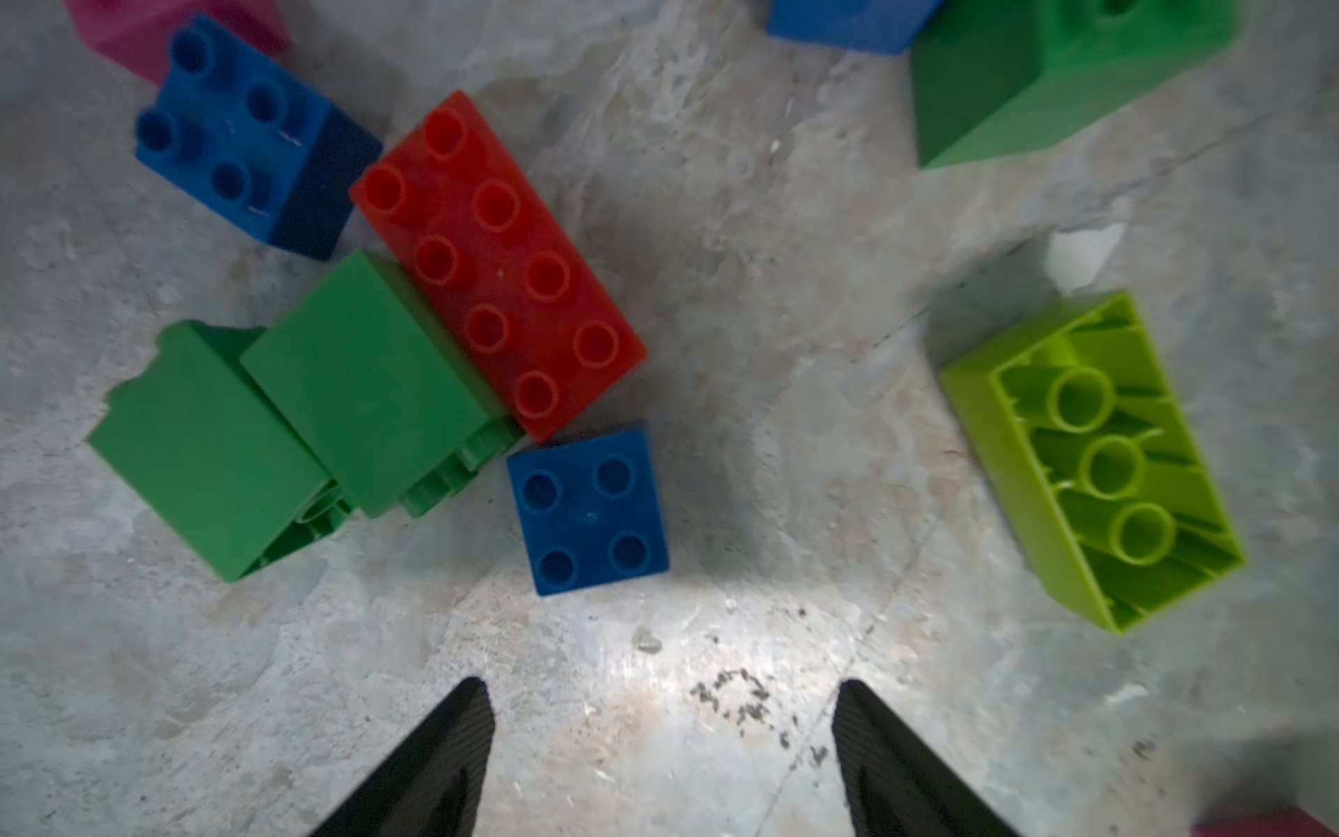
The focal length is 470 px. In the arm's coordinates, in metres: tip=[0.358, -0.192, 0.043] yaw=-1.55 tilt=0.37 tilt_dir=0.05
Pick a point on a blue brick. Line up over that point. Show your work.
Blue brick: at (239, 134)
Going straight down, the gripper lands at: (663, 611)
Error right in the image ≈ -0.087 m
Error up in the image ≈ 0.108 m
Image right, in the arm's axes = (cos(yaw), sin(yaw)) = (cos(-1.55), sin(-1.55)) = (0.021, -1.000)
Image up, in the arm's axes = (-sin(yaw), cos(yaw)) = (1.000, 0.021)
Move = error right * image right + error up * image up = -0.087 * (0.021, -1.000) + 0.108 * (1.000, 0.021) = (0.106, 0.089) m
Goal = tip + move = (0.358, -0.192) + (0.106, 0.089) = (0.464, -0.103) m
Length of the move = sqrt(0.106^2 + 0.089^2) = 0.138 m
Already lined up (within 0.02 m)? 0.138 >= 0.02, so no
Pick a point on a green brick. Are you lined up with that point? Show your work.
Green brick: at (1062, 399)
Going straight down, the gripper lands at: (663, 611)
Error right in the image ≈ 0.091 m
Error up in the image ≈ 0.054 m
Image right, in the arm's axes = (cos(yaw), sin(yaw)) = (cos(-1.55), sin(-1.55)) = (0.021, -1.000)
Image up, in the arm's axes = (-sin(yaw), cos(yaw)) = (1.000, 0.021)
Move = error right * image right + error up * image up = 0.091 * (0.021, -1.000) + 0.054 * (1.000, 0.021) = (0.056, -0.090) m
Goal = tip + move = (0.358, -0.192) + (0.056, -0.090) = (0.414, -0.282) m
Length of the move = sqrt(0.056^2 + (-0.090)^2) = 0.106 m
Lined up (within 0.02 m)? 0.106 >= 0.02, so no
